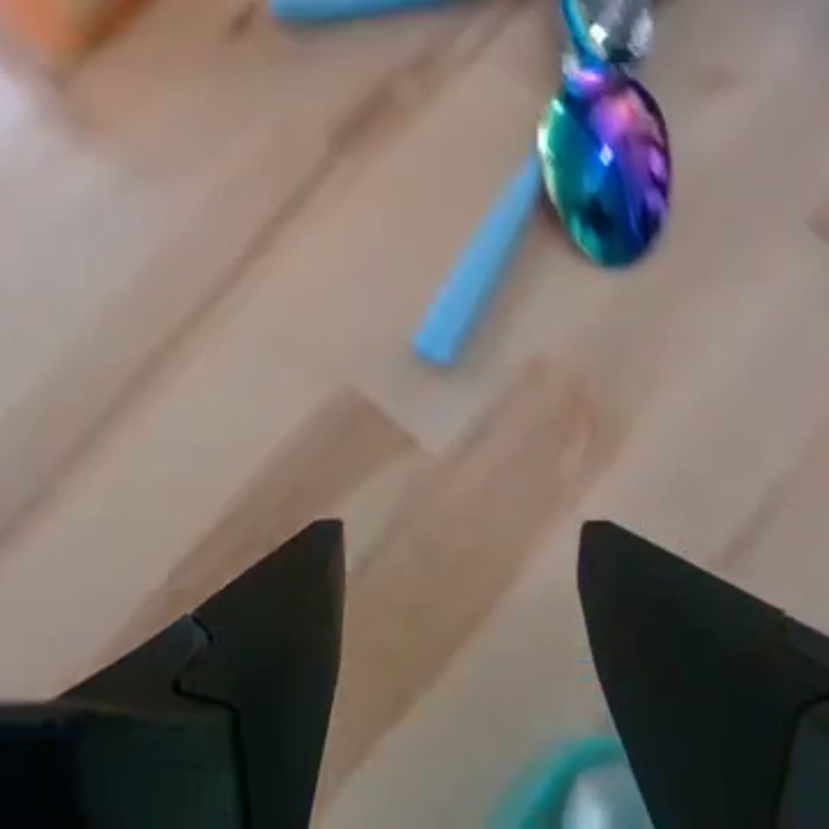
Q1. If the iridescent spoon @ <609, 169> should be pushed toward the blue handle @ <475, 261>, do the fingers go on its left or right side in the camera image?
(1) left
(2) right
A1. 2

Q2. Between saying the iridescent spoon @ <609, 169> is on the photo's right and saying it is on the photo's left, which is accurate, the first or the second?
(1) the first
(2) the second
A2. 1

